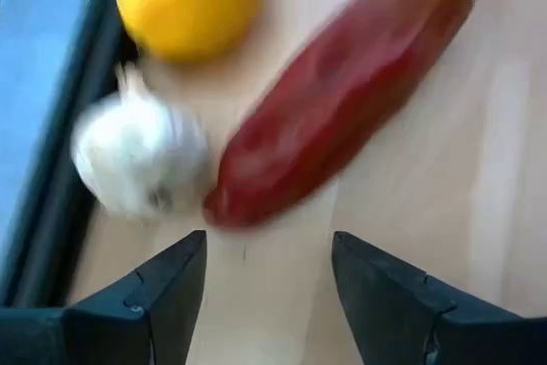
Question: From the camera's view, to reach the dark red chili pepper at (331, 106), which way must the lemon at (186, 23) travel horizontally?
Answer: Right.

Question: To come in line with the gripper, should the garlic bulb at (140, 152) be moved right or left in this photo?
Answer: Right.

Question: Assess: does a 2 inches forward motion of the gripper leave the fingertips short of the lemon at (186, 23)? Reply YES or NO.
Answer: NO.

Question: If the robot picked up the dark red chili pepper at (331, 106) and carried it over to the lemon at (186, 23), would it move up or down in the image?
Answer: Up.

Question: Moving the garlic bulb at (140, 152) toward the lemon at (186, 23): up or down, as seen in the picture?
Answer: Up.

